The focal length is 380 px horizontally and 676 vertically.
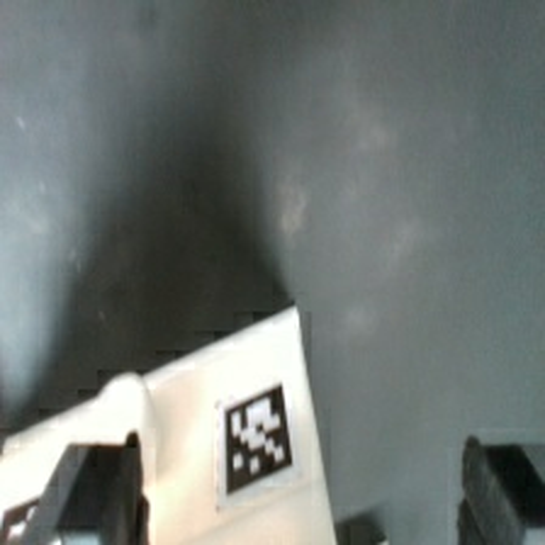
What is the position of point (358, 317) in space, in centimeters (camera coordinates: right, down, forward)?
(3.3, 1.1, 15.2)

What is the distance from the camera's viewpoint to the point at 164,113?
4.57 inches

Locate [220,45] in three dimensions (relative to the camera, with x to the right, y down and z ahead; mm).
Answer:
(-16, -37, 112)

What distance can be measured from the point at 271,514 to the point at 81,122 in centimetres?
8.4

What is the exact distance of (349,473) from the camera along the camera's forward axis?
0.179 meters

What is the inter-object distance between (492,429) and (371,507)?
62 mm

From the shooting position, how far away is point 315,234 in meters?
0.137

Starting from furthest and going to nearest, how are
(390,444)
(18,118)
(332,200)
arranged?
(390,444) > (332,200) > (18,118)

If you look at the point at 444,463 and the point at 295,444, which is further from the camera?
the point at 444,463

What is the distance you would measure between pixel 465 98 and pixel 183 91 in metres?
0.092

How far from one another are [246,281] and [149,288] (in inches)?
1.33

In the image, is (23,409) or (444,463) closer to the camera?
(23,409)

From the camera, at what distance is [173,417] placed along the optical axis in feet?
0.430

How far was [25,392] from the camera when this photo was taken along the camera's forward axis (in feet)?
0.457

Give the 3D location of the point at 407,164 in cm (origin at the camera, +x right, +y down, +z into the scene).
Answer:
(4.5, -2.0, 13.4)

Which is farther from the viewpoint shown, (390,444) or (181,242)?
(390,444)

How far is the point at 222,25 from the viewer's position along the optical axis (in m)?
0.111

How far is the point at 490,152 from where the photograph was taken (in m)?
0.137

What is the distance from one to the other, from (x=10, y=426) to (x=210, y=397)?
78 millimetres

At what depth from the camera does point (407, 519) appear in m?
0.196

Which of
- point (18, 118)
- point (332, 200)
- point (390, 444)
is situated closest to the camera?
point (18, 118)

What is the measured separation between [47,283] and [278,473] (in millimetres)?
84

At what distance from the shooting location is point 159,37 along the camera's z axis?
0.359ft
